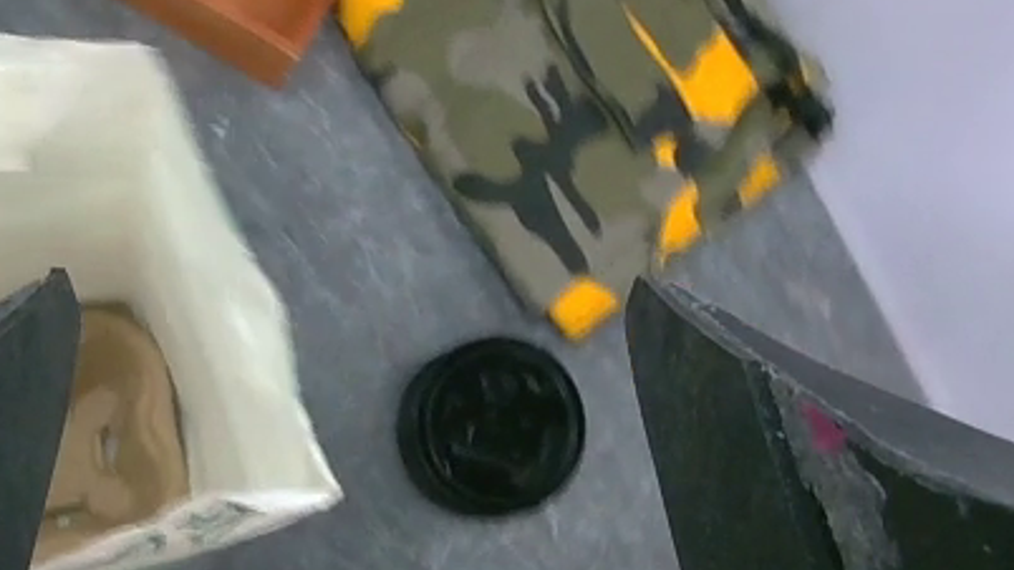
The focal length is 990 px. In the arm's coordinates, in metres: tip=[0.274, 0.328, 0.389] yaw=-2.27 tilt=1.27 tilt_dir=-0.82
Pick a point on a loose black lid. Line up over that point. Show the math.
Loose black lid: at (490, 422)
Going straight down, the gripper lands at: (120, 461)
Offset right in the image: about 0.194 m
Offset up in the image: about 0.029 m
Image right, in the arm's axes = (cos(yaw), sin(yaw)) = (cos(-2.27), sin(-2.27)) = (-0.644, -0.765)
Image up, in the arm's axes = (-sin(yaw), cos(yaw)) = (0.765, -0.644)
Move = offset right * image right + offset up * image up = 0.194 * (-0.644, -0.765) + 0.029 * (0.765, -0.644) = (-0.103, -0.167) m
Target = tip + move = (0.274, 0.328) + (-0.103, -0.167) = (0.171, 0.161) m
Length of the move = sqrt((-0.103)^2 + (-0.167)^2) = 0.196 m
Already lined up (within 0.02 m)? 0.196 >= 0.02, so no
